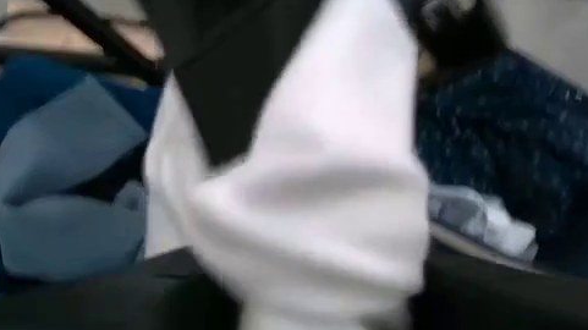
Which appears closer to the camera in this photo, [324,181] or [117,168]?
[324,181]

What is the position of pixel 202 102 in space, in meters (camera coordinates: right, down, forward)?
(-0.016, -0.011, 0.070)

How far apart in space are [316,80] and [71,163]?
34.6 centimetres

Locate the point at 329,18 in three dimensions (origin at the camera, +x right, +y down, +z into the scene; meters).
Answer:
(0.006, -0.024, 0.068)

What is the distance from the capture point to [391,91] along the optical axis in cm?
7.4

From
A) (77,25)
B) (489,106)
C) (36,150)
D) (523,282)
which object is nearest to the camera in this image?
(523,282)

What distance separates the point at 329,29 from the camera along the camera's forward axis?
0.07 m

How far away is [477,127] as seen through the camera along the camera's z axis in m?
0.43

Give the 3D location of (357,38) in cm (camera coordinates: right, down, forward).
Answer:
(1.1, -2.2, 7.0)

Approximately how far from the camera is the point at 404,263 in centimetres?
7.0

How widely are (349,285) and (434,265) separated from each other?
0.02 meters

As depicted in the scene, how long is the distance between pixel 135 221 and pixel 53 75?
0.20m

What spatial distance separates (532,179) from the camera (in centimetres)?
40.2

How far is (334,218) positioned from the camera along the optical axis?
6.7 cm

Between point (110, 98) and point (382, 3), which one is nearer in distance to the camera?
point (382, 3)

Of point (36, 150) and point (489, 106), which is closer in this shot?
point (36, 150)

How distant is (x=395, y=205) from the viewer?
0.07 m

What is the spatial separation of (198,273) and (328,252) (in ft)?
0.07

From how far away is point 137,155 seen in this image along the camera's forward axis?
40.5cm

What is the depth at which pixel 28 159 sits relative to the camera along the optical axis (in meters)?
0.31

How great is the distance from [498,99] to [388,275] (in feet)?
1.46

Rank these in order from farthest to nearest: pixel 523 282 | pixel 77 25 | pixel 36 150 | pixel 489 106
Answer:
pixel 489 106 > pixel 77 25 > pixel 36 150 > pixel 523 282

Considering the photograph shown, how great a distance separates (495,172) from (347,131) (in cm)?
39.7
